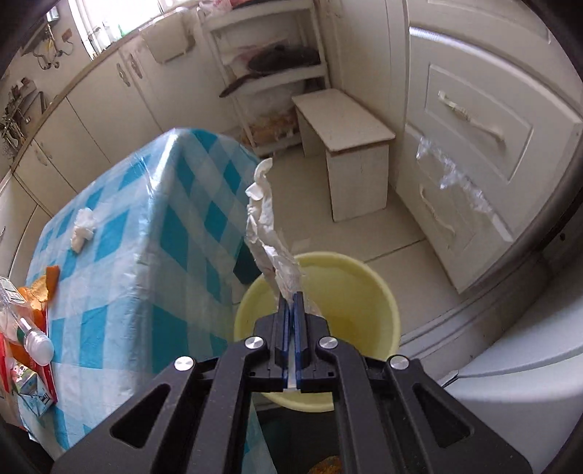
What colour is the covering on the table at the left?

Blue

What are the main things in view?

Gripper, crumpled white item, round container, covered table, stool, cabinets

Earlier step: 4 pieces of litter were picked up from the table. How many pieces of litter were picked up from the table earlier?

4 pieces

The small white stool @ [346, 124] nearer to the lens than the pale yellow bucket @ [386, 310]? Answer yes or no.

No.

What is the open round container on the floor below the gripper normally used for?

Holding rubbish or other items

